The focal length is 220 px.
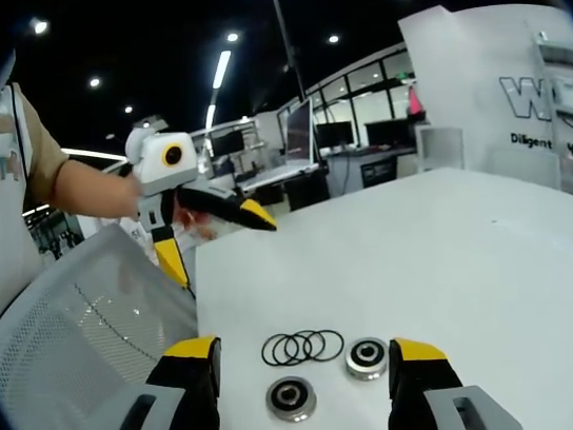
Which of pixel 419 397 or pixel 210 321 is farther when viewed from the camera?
pixel 210 321

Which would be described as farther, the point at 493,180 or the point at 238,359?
the point at 493,180

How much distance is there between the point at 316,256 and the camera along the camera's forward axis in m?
0.388

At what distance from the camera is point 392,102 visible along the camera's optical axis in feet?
8.329

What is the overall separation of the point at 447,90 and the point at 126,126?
4.478 m

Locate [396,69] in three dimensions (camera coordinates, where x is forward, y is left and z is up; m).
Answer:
(2.227, -1.393, 1.977)

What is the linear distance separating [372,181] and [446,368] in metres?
1.996

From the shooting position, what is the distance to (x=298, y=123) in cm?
79.7

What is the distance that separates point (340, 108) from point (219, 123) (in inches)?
102.79

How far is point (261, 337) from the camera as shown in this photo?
0.768ft

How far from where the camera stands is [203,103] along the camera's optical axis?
11.568ft

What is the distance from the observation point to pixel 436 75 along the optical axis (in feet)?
4.815

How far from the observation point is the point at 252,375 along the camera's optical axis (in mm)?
182

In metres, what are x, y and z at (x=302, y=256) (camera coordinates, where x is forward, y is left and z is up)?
(0.400, -0.029, -0.076)

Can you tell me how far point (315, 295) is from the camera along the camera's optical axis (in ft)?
0.946

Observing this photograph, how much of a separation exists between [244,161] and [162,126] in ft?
6.189

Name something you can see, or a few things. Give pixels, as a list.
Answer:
- rings (302, 347)
- mesh chair (82, 321)

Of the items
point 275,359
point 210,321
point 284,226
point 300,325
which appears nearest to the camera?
point 275,359
